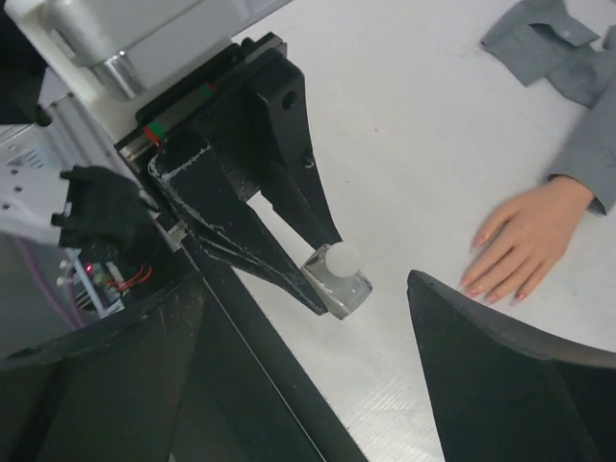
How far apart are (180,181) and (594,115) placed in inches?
20.83

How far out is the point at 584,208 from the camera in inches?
16.90

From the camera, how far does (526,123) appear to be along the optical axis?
0.509 meters

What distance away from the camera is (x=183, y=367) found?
12.4cm

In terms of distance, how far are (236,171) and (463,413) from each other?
142 millimetres

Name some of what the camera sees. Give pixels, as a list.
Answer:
- capped bottle (339, 279)

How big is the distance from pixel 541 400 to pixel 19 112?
0.766 feet

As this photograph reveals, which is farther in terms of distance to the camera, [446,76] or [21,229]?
[446,76]

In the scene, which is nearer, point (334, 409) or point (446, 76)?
point (334, 409)

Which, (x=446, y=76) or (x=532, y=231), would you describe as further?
(x=446, y=76)

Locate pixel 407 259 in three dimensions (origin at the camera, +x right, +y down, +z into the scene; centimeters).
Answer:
(12.0, 2.9, 46.0)

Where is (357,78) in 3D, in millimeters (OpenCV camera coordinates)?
(73, -236, 562)

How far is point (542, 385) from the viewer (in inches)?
2.53

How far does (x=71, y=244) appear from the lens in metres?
0.369

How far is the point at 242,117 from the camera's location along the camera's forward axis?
15.9cm

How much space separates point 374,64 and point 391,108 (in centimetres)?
8.4

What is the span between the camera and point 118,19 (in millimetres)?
79

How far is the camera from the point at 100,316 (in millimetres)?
467
